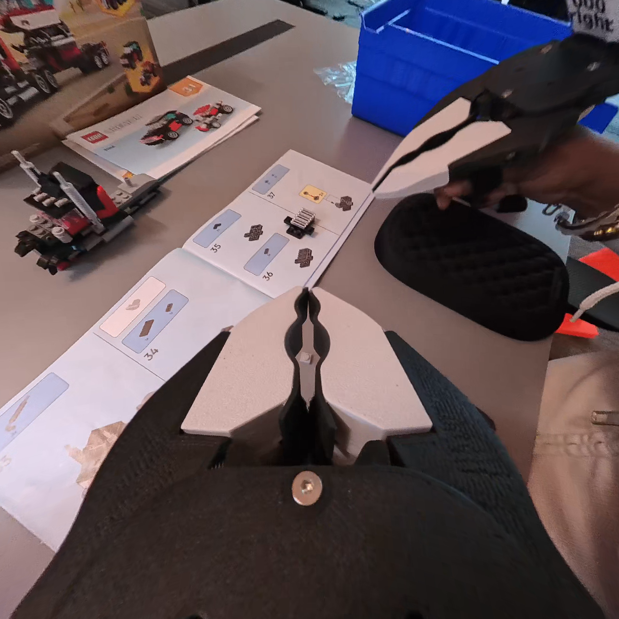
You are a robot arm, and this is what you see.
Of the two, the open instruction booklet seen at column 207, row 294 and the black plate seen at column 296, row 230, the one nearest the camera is the open instruction booklet.
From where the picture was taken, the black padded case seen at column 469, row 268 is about twenty-four centimetres away.
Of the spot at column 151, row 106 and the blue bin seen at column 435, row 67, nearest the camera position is the blue bin seen at column 435, row 67.
